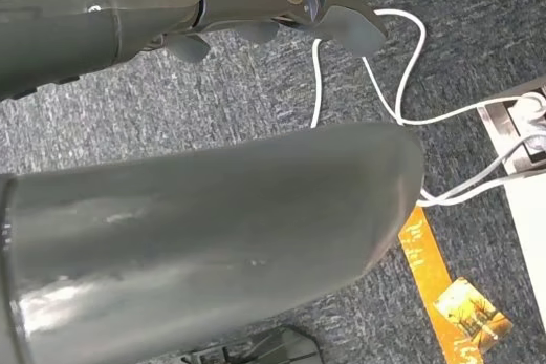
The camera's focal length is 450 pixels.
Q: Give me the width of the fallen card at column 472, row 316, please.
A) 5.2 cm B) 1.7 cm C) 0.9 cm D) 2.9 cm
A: A
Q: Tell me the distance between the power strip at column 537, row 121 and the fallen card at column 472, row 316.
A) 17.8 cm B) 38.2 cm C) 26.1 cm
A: C
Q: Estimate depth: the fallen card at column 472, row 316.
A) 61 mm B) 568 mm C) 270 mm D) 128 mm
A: B
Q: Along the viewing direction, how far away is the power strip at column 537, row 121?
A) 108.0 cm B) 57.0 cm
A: B
